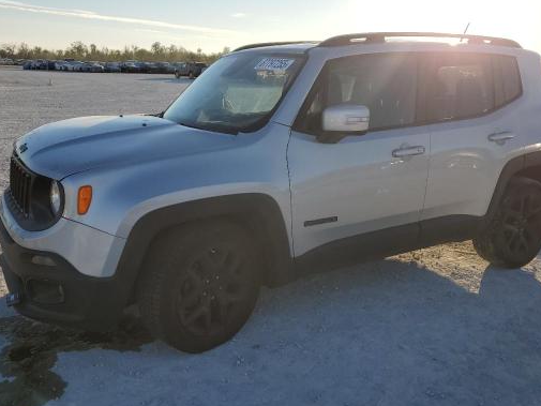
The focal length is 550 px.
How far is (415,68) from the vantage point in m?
4.11

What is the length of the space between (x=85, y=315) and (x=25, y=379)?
1.67ft

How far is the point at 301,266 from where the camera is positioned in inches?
143

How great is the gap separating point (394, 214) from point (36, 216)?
2.40 metres

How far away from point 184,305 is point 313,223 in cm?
98

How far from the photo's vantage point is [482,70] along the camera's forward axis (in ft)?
14.9

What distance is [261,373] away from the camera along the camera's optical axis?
10.5ft

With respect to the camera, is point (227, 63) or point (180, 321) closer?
point (180, 321)

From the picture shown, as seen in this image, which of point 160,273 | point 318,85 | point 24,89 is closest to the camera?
point 160,273

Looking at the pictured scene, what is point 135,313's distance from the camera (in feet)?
12.9

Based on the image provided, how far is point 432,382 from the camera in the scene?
3.14 meters

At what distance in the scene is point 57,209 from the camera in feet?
9.91

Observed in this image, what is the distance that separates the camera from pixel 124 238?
2.95 meters

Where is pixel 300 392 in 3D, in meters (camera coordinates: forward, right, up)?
(3.02, 0.17, -1.05)

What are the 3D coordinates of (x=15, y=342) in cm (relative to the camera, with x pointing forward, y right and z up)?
(346, -161, -88)

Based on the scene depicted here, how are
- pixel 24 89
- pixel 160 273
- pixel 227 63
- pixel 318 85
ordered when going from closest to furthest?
pixel 160 273
pixel 318 85
pixel 227 63
pixel 24 89

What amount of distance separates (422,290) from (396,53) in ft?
6.14

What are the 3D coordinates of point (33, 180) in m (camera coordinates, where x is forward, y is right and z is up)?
(3.21, -1.38, 0.13)

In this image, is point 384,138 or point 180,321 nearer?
point 180,321

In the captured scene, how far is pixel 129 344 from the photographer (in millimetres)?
3490

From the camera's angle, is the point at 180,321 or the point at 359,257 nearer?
the point at 180,321

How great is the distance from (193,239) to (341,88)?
5.07ft

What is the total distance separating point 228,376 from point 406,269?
228 cm
